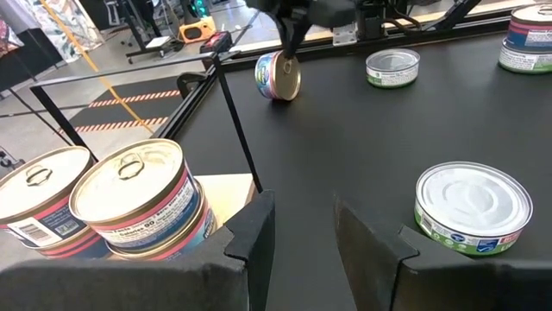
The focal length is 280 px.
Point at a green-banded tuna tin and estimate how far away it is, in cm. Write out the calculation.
Location: (392, 64)
Endpoints: (366, 68), (418, 68)
Size in pixels = 418 - 366 = 52 px
True size: about 8.2 cm
Depth = focal length * true size / size in pixels = 280 * 8.2 / 52 = 44.2 cm
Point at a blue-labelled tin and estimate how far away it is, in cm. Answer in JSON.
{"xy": [277, 69], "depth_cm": 46.6}
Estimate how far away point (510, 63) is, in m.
0.426
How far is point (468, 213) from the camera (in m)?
0.233
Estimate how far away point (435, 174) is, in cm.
27.2
